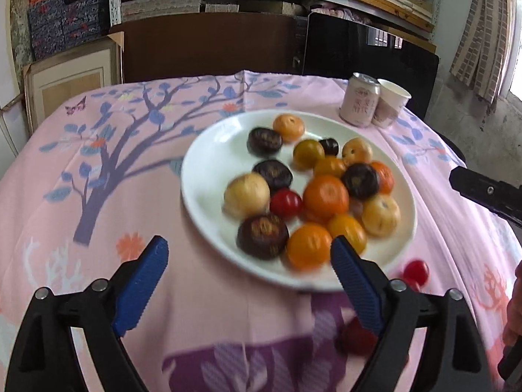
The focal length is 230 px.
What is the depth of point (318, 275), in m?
0.162
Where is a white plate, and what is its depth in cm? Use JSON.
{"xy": [218, 156], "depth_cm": 26.2}
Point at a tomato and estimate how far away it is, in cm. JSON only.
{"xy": [285, 202], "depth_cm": 19.5}
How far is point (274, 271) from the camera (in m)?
0.161
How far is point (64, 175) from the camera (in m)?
0.238
